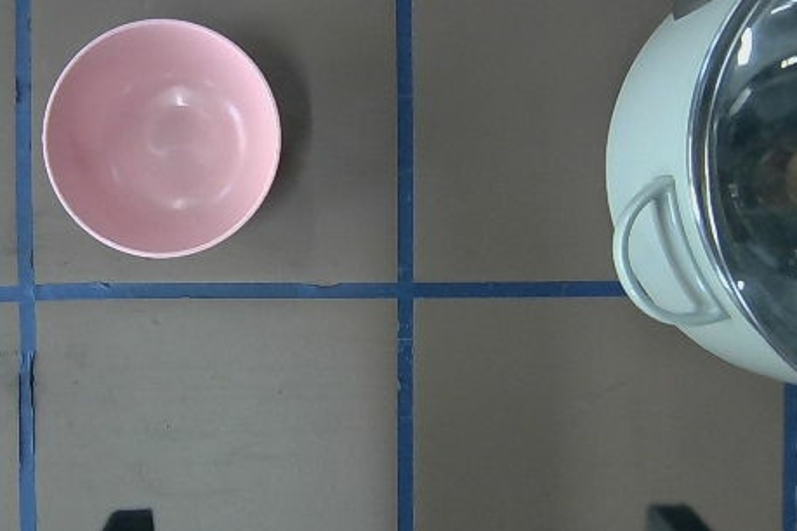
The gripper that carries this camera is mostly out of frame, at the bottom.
Q1. Is the pot @ x=667, y=238 positioned less than 20 cm from the arm's fingertips? (yes/no)
A1. No

